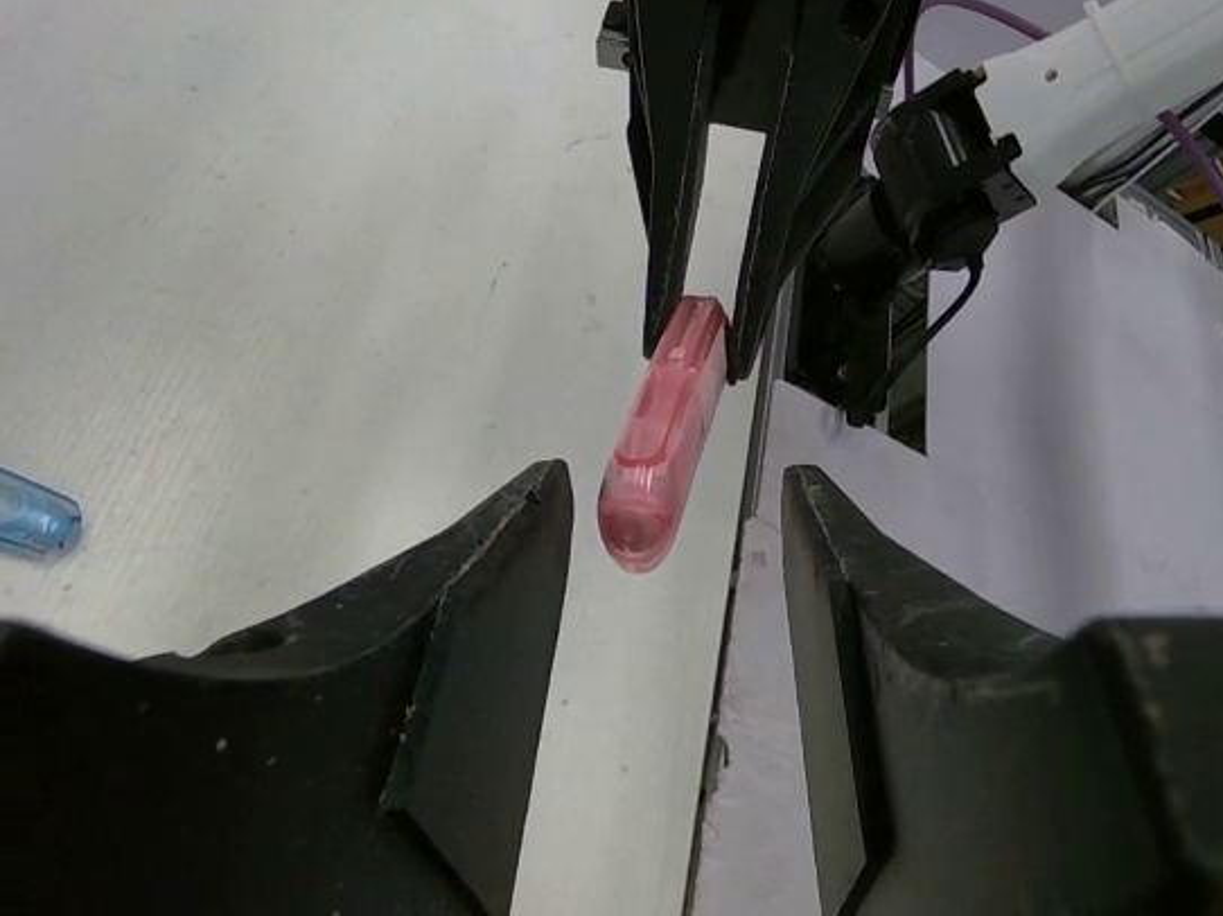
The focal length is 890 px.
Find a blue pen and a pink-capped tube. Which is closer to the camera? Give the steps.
Blue pen: pixel (37, 515), depth ≈ 29.2 cm
Pink-capped tube: pixel (648, 474), depth ≈ 15.1 cm
Comparison: 15.1 < 29.2
Answer: pink-capped tube
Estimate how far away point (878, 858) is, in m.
0.075
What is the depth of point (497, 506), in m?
0.119
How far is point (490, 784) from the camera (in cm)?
10.5
